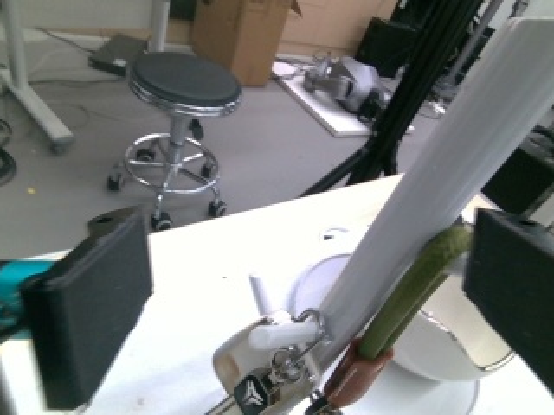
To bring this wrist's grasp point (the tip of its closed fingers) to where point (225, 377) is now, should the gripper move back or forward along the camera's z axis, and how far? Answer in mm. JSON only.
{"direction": "forward", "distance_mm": 65}

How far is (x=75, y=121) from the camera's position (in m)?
1.440

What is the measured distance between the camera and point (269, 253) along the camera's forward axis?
39.0cm

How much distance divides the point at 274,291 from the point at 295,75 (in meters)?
2.292

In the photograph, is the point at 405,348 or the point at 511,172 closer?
the point at 405,348

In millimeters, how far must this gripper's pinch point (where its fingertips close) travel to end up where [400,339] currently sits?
187

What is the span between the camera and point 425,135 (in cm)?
244.2

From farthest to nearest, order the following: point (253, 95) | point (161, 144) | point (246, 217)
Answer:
1. point (253, 95)
2. point (161, 144)
3. point (246, 217)

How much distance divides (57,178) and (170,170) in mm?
361

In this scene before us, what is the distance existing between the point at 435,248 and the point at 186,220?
1163 millimetres

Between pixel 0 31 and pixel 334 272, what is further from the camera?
pixel 0 31

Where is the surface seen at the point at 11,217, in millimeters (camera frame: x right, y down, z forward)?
(-749, 27, 1038)

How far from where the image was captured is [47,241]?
3.344 ft

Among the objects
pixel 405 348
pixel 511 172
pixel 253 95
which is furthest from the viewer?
pixel 253 95

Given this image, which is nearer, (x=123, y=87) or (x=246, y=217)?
(x=246, y=217)

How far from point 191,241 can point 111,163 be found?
1.099 metres

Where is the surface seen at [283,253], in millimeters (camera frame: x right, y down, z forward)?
(6, 48, 397)

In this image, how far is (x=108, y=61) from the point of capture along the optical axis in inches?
70.42

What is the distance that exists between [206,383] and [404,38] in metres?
3.246

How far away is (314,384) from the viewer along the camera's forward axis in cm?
15.0

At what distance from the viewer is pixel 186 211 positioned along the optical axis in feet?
4.096

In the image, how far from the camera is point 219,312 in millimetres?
300

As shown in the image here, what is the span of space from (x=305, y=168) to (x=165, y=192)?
28.13 inches

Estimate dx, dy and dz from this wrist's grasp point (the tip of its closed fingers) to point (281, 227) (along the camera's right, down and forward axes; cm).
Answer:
(-0.3, 1.5, 31.5)

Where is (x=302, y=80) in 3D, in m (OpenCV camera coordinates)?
(0.158, -0.809, 2.393)

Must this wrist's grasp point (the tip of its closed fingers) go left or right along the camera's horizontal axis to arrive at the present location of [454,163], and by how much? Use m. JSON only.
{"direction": "right", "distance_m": 0.041}

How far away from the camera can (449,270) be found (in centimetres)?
10.9
